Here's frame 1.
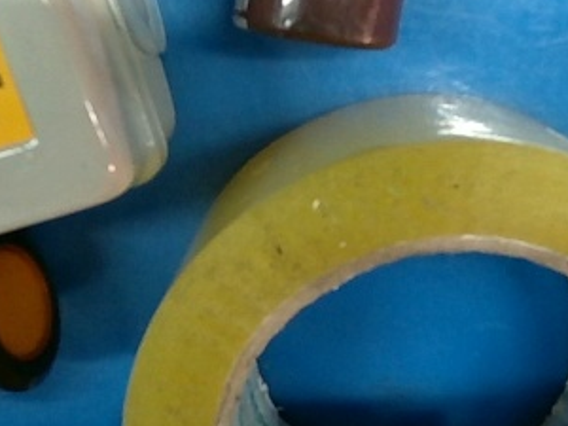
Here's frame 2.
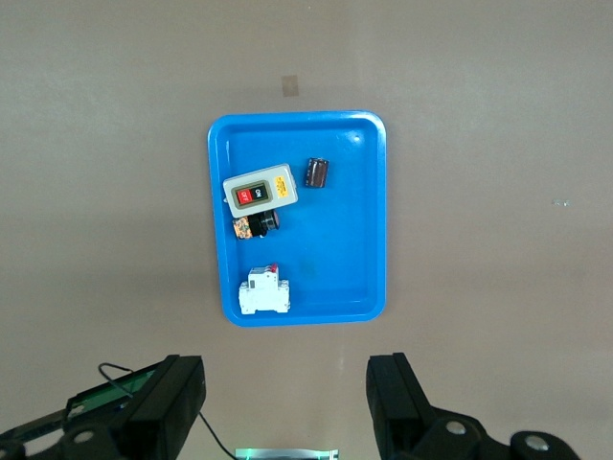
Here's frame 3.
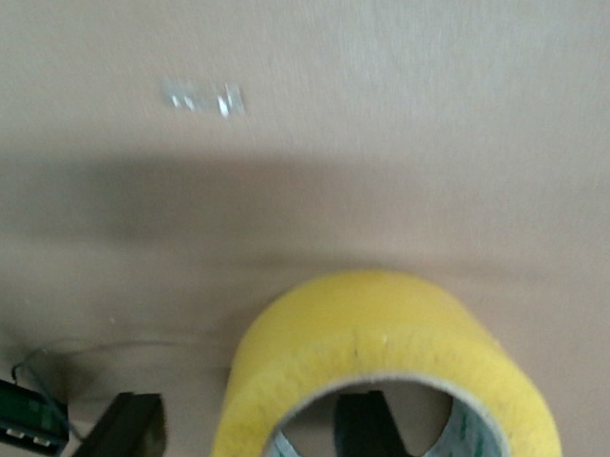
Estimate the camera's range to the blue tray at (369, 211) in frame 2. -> 59.5 cm.
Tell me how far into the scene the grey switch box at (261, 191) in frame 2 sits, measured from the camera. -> 53.7 cm, roughly.
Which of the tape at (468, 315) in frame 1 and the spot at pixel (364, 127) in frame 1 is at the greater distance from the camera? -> Looks like the tape at (468, 315) in frame 1.
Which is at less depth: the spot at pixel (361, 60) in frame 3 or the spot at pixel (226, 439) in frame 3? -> the spot at pixel (226, 439) in frame 3
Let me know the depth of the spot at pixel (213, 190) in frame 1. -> The spot at pixel (213, 190) in frame 1 sits about 15.8 cm away.
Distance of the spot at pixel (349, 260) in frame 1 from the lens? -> Its depth is about 11.0 cm.
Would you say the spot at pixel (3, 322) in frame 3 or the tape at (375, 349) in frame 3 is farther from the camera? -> I'd go with the spot at pixel (3, 322) in frame 3.
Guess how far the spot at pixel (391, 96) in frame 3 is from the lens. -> About 16.8 cm.
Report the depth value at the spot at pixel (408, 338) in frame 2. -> It's 65.4 cm away.
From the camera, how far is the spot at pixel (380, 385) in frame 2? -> Around 16.8 cm.
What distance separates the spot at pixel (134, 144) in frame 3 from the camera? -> The spot at pixel (134, 144) in frame 3 sits about 16.9 cm away.
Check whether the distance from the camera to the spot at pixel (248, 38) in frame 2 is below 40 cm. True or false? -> false
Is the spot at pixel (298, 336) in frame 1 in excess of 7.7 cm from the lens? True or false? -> true
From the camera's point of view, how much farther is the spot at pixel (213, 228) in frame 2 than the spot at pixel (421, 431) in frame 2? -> Around 45.9 cm, I think.
